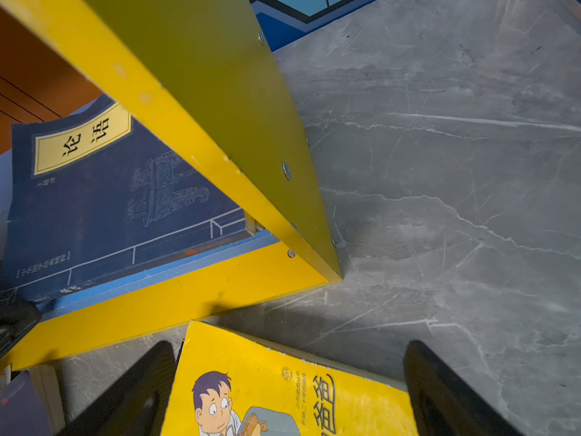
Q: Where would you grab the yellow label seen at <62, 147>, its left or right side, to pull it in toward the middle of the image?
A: right
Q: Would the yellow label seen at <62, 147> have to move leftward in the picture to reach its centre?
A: no
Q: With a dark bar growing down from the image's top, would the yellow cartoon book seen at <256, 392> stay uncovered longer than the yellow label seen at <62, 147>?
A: yes
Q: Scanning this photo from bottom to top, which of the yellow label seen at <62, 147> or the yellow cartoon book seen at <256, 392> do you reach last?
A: the yellow label
